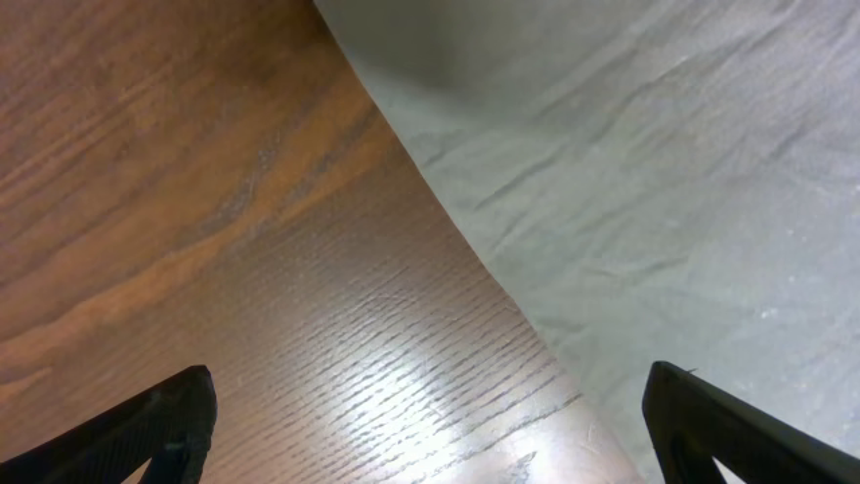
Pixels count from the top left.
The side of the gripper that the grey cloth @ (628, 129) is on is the right.
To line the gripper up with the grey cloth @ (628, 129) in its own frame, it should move 3.5 in right and 1.4 in up.
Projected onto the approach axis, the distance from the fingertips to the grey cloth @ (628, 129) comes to 4.8 in.
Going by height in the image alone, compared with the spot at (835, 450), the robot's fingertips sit higher.
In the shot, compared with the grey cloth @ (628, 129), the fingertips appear lower.
